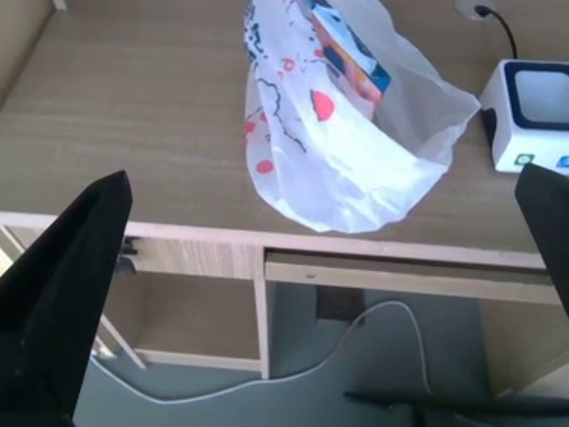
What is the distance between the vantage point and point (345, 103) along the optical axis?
0.42m

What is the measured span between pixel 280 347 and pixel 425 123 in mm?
734

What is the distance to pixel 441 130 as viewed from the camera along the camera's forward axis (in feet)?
1.75

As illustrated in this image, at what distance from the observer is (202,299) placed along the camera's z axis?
1.08 meters

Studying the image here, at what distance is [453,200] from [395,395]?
2.305 ft

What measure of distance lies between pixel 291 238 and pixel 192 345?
626 mm

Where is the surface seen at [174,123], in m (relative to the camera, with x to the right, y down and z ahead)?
(-0.126, -0.103, 0.567)

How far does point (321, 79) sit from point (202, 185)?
172 mm

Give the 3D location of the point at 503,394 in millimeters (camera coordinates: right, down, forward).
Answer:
(455, 377, 1055)

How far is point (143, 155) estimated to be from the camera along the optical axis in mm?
540

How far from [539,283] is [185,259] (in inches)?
16.04

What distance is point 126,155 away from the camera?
1.770 ft

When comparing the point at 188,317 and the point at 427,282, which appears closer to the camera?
the point at 427,282

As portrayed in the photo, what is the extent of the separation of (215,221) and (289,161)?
0.10 metres

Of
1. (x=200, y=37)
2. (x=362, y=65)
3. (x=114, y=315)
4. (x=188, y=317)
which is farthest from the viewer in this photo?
(x=188, y=317)

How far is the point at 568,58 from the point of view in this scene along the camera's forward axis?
661mm

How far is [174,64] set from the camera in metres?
0.62

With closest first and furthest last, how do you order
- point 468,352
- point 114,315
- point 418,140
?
point 418,140, point 114,315, point 468,352

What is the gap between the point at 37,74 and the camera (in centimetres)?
60.4

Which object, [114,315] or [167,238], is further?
[114,315]

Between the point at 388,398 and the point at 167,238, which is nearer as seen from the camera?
the point at 167,238

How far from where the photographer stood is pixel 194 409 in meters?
1.07

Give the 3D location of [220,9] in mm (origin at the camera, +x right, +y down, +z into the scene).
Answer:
(-90, -283, 688)
